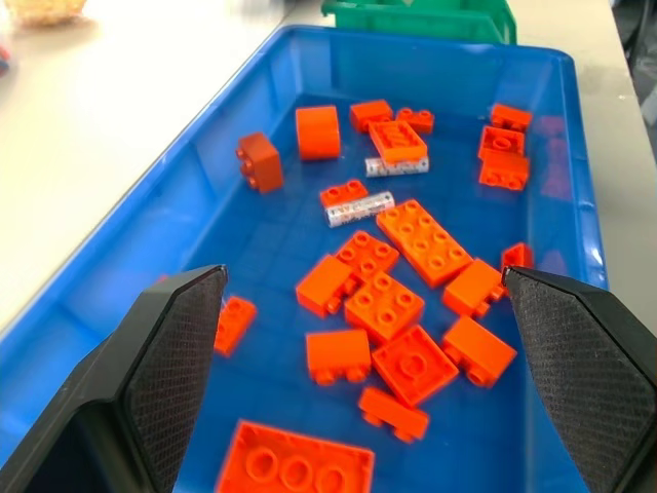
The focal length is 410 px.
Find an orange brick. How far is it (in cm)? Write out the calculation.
Position in the image: (380, 408)
Opposite edges: (360, 399), (424, 432)
Apparent size = √((424 - 360)² + (432 - 399)²) = 72 px
Actual size ≈ 2.9 cm
Depth = focal length × actual size / apparent size = 410 × 2.9 / 72 = 16.5 cm
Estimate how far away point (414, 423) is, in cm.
16.9
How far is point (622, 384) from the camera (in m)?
0.060
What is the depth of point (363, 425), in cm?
18.3
